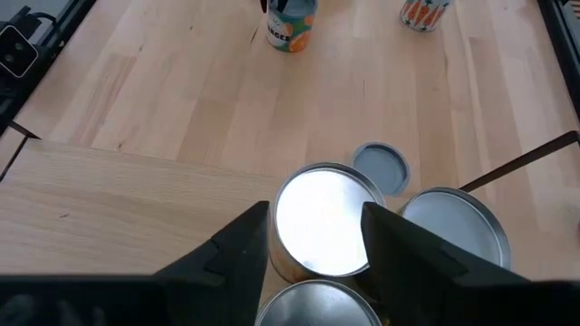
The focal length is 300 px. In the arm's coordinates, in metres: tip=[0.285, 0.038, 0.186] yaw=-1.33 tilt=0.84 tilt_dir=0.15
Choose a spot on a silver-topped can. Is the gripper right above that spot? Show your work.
Silver-topped can: pixel (321, 222)
Going straight down, the gripper lands at: (297, 243)
Offset right in the image ≈ 0.014 m
Offset up in the image ≈ 0.013 m
Image right, in the arm's axes = (cos(yaw), sin(yaw)) = (cos(-1.33), sin(-1.33)) = (0.238, -0.971)
Image up, in the arm's axes = (-sin(yaw), cos(yaw)) = (0.971, 0.238)
Move = offset right × image right + offset up × image up = 0.014 × (0.238, -0.971) + 0.013 × (0.971, 0.238) = (0.016, -0.011) m
Goal = tip + move = (0.285, 0.038) + (0.016, -0.011) = (0.301, 0.027) m
Distance to move = √(0.016² + (-0.011)²) = 0.019 m
Lined up (within 0.02 m)? 0.019 < 0.02, so yes
